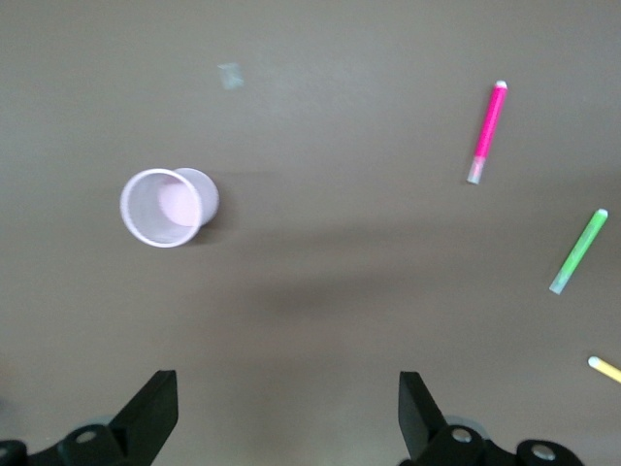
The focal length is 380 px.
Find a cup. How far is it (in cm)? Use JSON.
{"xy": [167, 204], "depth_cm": 49.9}
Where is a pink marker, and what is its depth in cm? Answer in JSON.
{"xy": [497, 99], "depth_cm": 46.9}
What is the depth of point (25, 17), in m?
0.45
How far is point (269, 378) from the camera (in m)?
0.58
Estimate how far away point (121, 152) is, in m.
0.49
